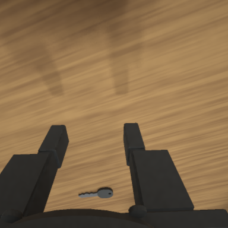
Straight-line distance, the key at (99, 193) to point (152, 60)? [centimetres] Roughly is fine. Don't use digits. Seventeen centimetres.
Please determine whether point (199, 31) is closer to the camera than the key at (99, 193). Yes.
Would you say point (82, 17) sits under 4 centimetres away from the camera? No.
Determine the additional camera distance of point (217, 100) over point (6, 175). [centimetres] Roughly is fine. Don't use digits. Six centimetres.
